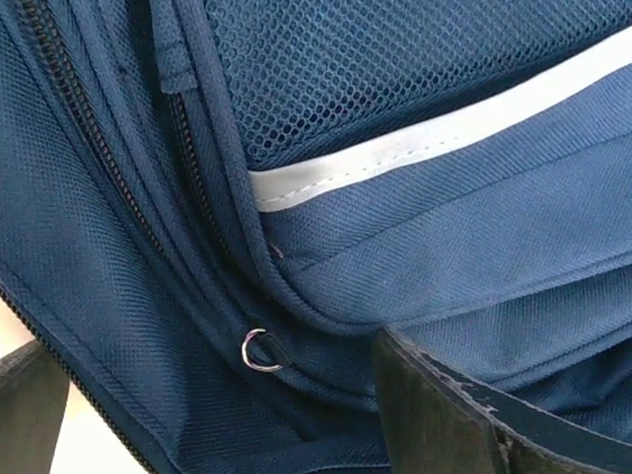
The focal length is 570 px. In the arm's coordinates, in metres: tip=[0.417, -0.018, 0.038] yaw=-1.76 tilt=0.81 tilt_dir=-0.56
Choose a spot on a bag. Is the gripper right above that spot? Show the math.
Bag: at (259, 149)
Spot straight below the gripper: (219, 337)
Offset right in the picture ≈ -0.007 m (measured parallel to the ground, though from here the point appears right of the landing spot)
Offset up in the picture ≈ 0.046 m
Picture right, in the arm's axes = (cos(yaw), sin(yaw)) = (cos(-1.76), sin(-1.76)) = (-0.188, -0.982)
Picture up, in the arm's axes = (-sin(yaw), cos(yaw)) = (0.982, -0.188)
Move = offset right * picture right + offset up * picture up = -0.007 * (-0.188, -0.982) + 0.046 * (0.982, -0.188) = (0.046, -0.002) m
Target = tip + move = (0.417, -0.018) + (0.046, -0.002) = (0.463, -0.020) m
Length of the move = sqrt(0.046^2 + (-0.002)^2) = 0.046 m
Lined up (within 0.02 m)? 0.046 >= 0.02, so no
